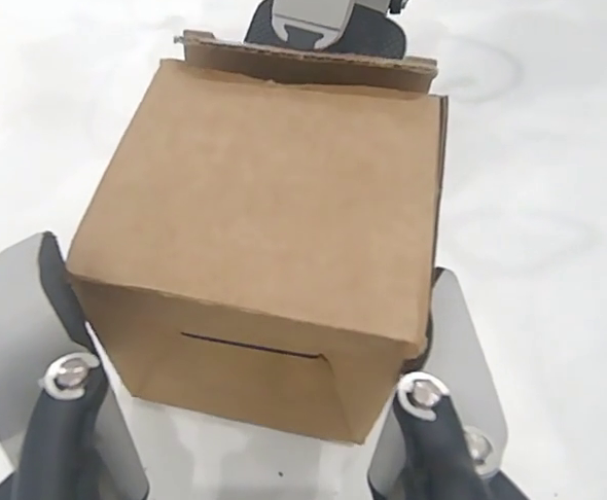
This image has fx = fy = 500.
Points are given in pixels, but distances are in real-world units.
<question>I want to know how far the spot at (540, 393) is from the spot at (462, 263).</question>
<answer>60mm</answer>
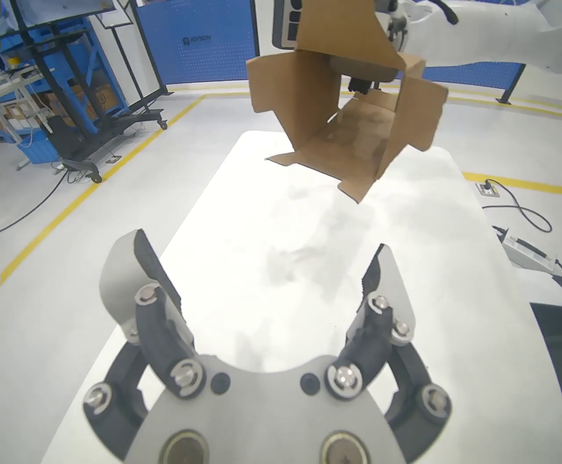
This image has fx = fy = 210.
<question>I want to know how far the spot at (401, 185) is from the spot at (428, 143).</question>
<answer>408mm</answer>
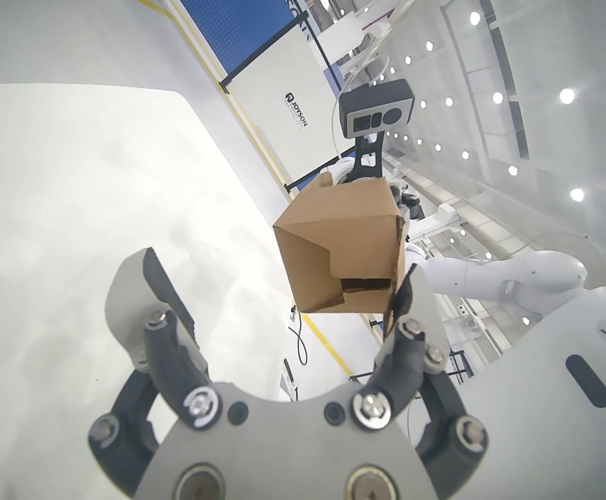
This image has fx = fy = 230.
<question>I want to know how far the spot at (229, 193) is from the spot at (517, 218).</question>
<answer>6142mm</answer>
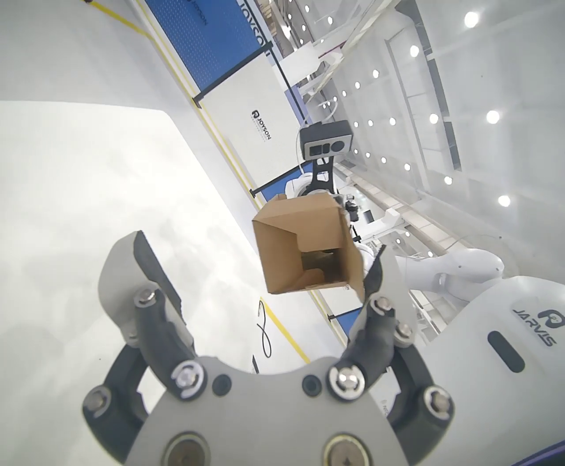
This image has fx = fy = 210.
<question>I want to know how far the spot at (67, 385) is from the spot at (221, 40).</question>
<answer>3389mm</answer>
